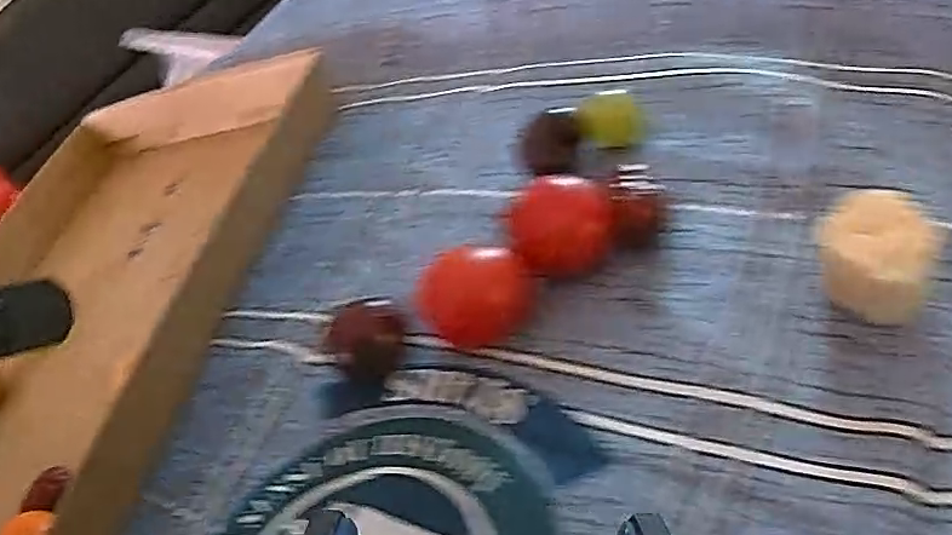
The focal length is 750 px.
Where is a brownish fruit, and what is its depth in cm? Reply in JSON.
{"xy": [368, 328], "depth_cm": 23.5}
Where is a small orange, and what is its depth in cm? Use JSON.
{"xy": [24, 530], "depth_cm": 22.2}
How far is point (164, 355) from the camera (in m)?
0.266
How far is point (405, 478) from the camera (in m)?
0.217
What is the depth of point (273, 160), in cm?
32.8
